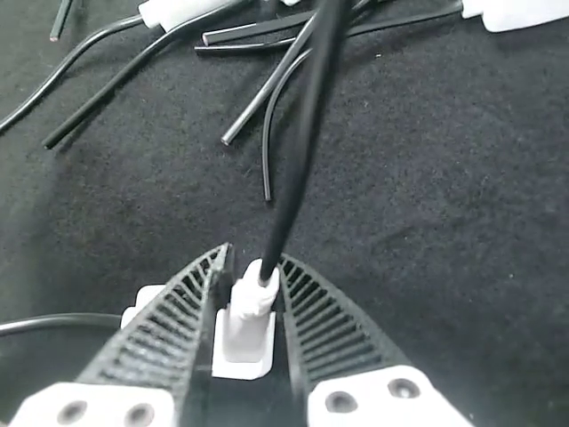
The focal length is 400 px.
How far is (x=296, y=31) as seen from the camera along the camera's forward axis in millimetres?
173

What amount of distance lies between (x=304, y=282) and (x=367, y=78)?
92mm

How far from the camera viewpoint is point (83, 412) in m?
0.07

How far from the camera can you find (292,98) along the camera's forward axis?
168mm

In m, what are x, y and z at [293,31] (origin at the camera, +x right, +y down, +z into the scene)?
(0.006, -0.076, 0.174)

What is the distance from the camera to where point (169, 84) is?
18.7 centimetres

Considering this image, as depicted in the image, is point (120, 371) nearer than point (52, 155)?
Yes

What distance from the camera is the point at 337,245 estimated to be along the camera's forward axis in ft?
0.48

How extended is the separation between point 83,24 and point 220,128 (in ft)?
0.35

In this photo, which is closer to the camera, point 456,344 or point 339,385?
point 339,385

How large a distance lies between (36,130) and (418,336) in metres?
0.20

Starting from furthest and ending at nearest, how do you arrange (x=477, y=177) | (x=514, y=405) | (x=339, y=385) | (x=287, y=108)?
(x=287, y=108)
(x=477, y=177)
(x=514, y=405)
(x=339, y=385)

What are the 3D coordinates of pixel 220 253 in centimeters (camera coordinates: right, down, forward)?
(-1.8, 1.4, 12.4)

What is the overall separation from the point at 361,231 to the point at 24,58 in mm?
203

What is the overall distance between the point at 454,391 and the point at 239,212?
0.10 metres

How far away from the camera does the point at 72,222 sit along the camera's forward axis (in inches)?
7.02

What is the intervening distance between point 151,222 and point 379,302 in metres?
0.10

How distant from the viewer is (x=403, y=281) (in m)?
0.14

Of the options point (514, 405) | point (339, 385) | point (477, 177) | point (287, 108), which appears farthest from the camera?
point (287, 108)

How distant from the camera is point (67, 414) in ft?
0.23

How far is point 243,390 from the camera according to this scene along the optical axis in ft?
0.46

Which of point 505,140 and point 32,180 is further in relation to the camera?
point 32,180

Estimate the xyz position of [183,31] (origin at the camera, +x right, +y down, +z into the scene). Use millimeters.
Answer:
(-45, -82, 189)
